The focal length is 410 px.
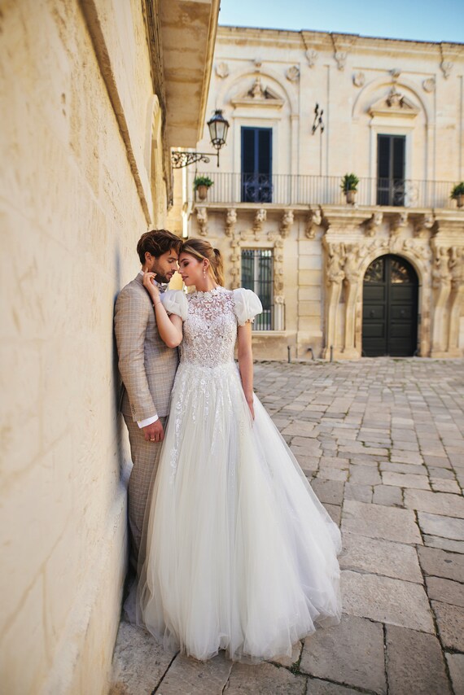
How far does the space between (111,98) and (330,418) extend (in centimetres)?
500

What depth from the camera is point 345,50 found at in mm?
13305

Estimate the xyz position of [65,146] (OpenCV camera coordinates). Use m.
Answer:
(-0.45, -0.54, 1.10)

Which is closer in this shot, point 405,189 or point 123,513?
point 123,513

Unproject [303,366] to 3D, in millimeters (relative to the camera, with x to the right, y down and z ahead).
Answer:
(2057, 552, 11820)

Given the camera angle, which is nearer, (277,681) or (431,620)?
(277,681)

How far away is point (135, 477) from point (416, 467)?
3.02 meters

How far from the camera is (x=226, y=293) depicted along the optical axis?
2191 millimetres

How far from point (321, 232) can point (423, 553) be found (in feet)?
40.2

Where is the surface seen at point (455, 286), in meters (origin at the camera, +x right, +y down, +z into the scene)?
(7.54, -2.07, 13.81)

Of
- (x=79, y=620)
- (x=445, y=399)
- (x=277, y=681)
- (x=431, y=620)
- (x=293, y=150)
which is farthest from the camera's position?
(x=293, y=150)

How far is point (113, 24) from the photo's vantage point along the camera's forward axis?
169cm

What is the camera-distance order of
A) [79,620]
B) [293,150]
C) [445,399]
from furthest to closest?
[293,150]
[445,399]
[79,620]

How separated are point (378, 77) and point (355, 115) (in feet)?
4.92

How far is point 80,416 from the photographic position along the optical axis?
4.33 feet

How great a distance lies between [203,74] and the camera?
4930mm

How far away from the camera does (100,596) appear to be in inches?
55.7

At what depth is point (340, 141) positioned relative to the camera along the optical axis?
44.2 ft

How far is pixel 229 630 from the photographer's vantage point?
1704 millimetres

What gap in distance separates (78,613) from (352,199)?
13.6 meters

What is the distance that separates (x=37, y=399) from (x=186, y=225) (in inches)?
514

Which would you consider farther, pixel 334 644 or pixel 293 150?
pixel 293 150

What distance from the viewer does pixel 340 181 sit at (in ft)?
44.1
